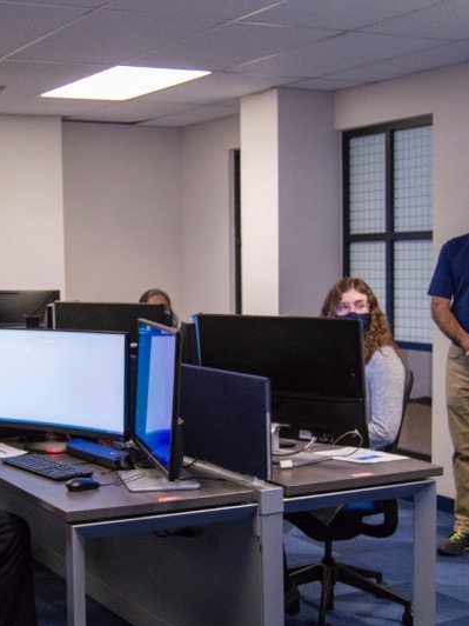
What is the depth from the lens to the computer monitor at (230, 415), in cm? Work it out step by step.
Edge pixels: (230, 371), (231, 471)
True size across the view ~ 30.0 cm
Size in the image = sqrt((231 - 230)**2 + (471 - 371)**2) = 100 px
Focal length ~ 1020 px
Depth = focal length * true size / size in the image = 1020 * 30.0 / 100 = 306.0 cm
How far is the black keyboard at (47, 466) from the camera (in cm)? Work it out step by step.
Edge pixels: (9, 457), (84, 477)
True size across the view ~ 24.7 cm
Size in the image = sqrt((84 - 9)**2 + (477 - 457)**2) = 78 px
Depth = focal length * true size / size in the image = 1020 * 24.7 / 78 = 323.0 cm
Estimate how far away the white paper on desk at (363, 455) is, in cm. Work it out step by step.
Edge pixels: (324, 450), (407, 459)
True size across the view ~ 27.2 cm
Size in the image = sqrt((407 - 324)**2 + (459 - 450)**2) = 83 px
Depth = focal length * true size / size in the image = 1020 * 27.2 / 83 = 334.3 cm
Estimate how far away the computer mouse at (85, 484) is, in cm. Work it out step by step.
Edge pixels: (66, 486), (100, 483)
True size across the view ~ 9.9 cm
Size in the image = sqrt((100 - 66)**2 + (486 - 483)**2) = 34 px
Depth = focal length * true size / size in the image = 1020 * 9.9 / 34 = 297.0 cm
